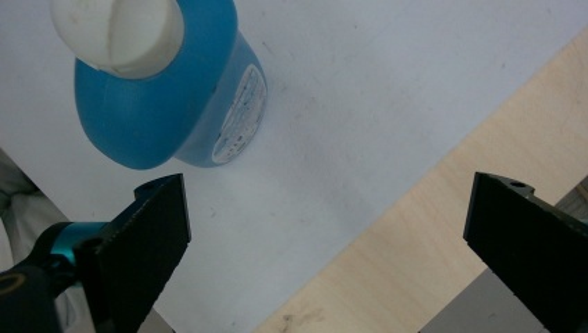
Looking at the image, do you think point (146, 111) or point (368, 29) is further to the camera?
point (368, 29)

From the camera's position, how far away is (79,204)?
0.27 metres

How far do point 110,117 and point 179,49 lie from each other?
3.7 centimetres

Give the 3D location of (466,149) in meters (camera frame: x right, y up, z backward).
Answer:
(0.170, 0.017, -0.294)

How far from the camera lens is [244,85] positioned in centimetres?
17.4

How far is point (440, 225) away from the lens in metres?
0.29

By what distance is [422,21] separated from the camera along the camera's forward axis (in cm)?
27.4

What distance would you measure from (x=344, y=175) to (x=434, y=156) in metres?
0.09

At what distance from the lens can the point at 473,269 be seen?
29.6 centimetres

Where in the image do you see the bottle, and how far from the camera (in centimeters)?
(172, 104), 10.8 centimeters

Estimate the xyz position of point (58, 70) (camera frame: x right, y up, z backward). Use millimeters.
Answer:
(-212, 87, -270)

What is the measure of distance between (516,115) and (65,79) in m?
0.43

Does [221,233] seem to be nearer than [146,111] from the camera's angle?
No

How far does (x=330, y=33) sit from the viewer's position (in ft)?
0.90

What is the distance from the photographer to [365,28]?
0.898ft

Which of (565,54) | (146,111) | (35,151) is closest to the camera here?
(146,111)

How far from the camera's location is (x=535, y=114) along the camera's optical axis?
29.5 centimetres

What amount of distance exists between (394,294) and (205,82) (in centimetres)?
27.5
